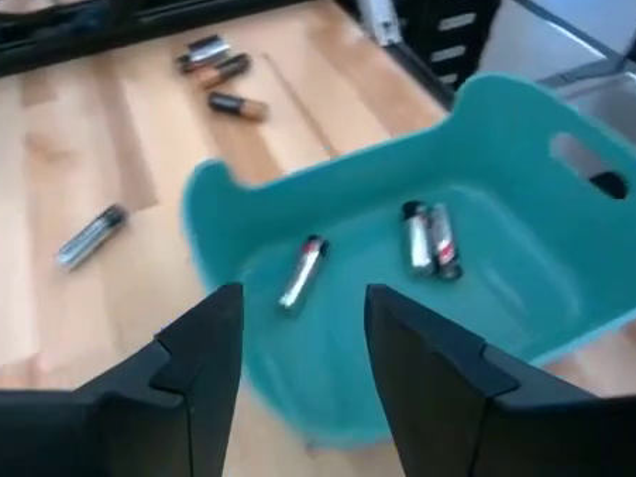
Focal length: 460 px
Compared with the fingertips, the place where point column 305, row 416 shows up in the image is lower.
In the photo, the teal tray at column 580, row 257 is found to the right of the gripper.
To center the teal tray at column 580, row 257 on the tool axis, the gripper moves 16.0 centimetres to the right and 4.4 centimetres down.
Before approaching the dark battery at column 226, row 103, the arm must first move 4.4 centimetres to the left and 2.4 centimetres up.
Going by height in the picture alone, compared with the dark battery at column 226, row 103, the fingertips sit lower.
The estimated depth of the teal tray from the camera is 24.7 centimetres.
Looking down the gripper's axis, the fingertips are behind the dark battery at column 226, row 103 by 28.2 centimetres.
